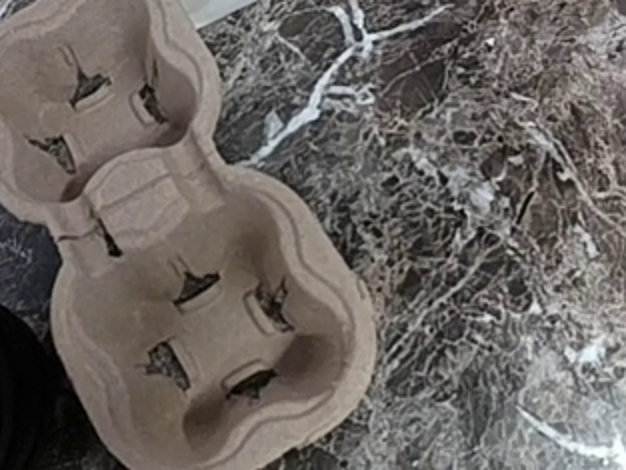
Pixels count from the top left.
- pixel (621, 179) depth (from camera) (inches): 11.2
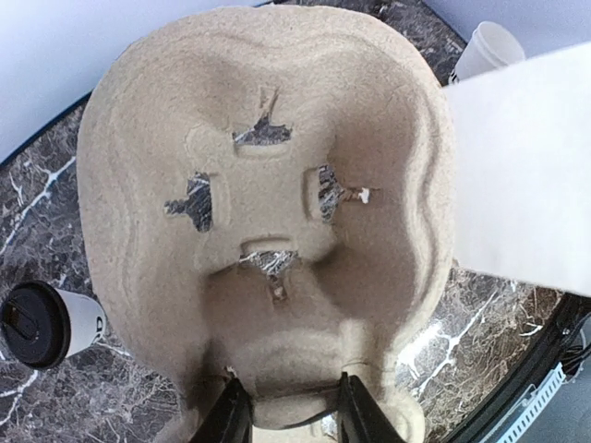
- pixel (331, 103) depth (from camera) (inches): 3.7
